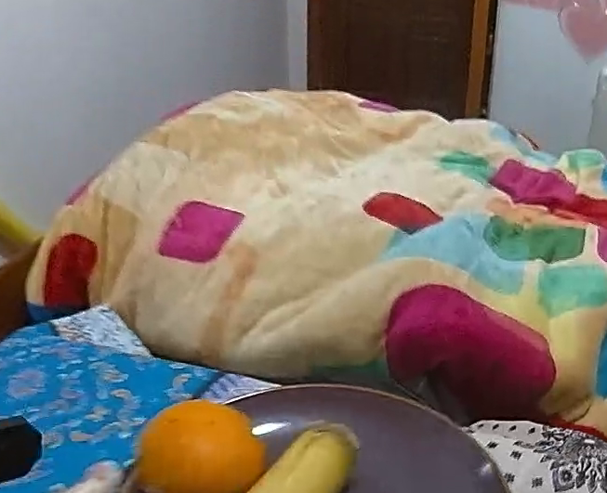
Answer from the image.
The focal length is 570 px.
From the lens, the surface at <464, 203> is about 0.763 m away.
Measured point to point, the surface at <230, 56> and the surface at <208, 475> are 2.334 m apart.
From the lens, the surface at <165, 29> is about 1.936 m away.
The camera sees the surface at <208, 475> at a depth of 0.245 m.
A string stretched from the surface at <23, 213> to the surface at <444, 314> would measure 1.370 m.
